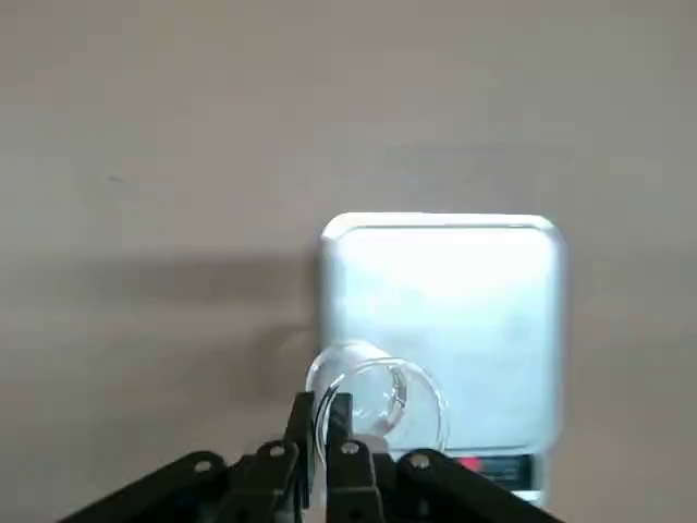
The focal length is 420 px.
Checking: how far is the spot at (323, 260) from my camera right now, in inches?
10.2 in

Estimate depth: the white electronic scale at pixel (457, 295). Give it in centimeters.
25.6 cm

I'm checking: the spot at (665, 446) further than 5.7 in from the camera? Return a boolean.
True

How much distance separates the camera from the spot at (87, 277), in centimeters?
27.2 cm

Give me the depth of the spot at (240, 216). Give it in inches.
10.8 in

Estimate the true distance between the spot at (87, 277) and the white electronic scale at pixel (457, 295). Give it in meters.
0.237 m

